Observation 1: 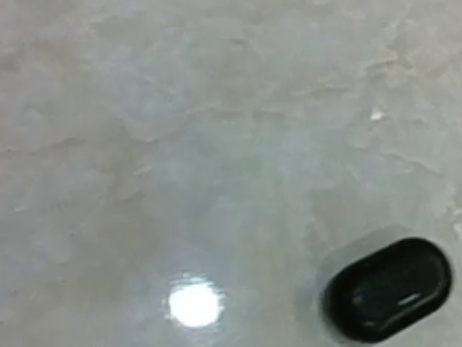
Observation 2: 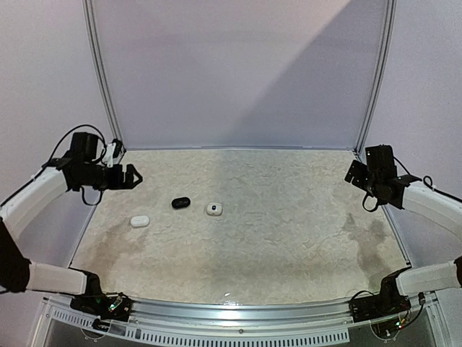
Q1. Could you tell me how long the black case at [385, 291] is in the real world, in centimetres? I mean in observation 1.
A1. 6.5 cm

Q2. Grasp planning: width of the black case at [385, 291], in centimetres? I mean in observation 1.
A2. 4.0 cm

